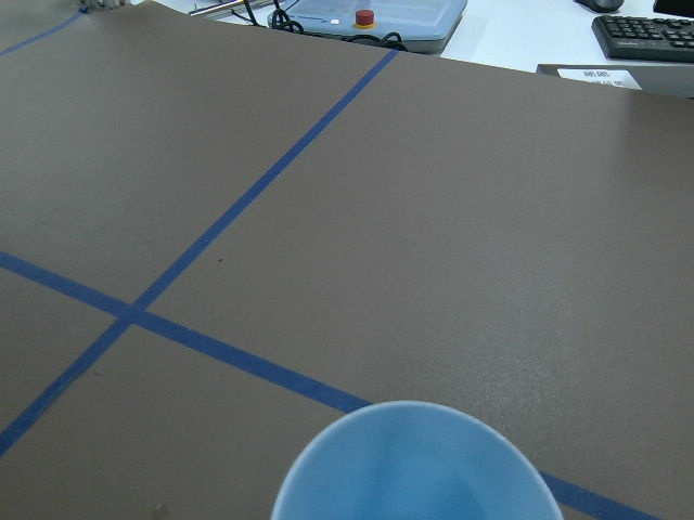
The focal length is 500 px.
From this vantage point, how far off is the surface at 553,341? Report lengths in centimeters. Digits only. Answer: 26.4
Check whether the surface at 268,63 lies at a greater depth than the surface at 166,437. Answer: Yes.
Which one is farther, camera-wise: the surface at 326,20 or the surface at 484,206? Answer: surface at 326,20
How much extra distance from the camera does the surface at 65,142 have compared with the surface at 23,426? Report lengths in centimeters. Digits only. Answer: 18.2
